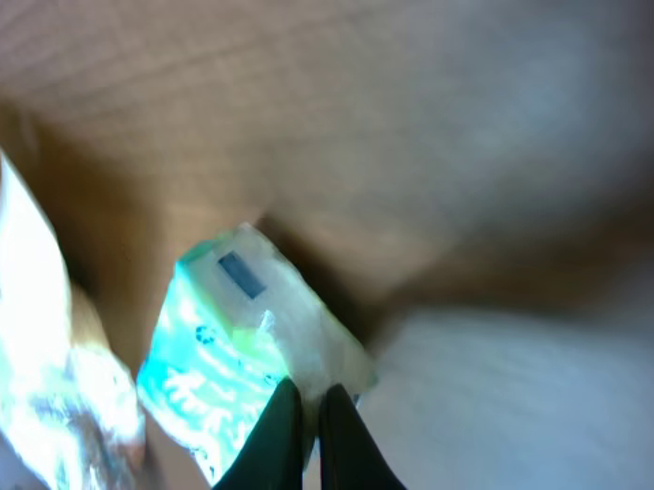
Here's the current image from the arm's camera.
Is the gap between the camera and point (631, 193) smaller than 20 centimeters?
yes
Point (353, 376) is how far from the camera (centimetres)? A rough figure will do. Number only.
10
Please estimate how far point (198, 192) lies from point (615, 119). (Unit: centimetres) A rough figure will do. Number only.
10
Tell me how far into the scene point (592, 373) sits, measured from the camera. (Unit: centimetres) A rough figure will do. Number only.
9
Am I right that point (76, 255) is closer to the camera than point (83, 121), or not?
no
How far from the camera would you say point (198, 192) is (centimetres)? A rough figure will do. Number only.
13
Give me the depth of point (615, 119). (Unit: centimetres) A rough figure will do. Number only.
7
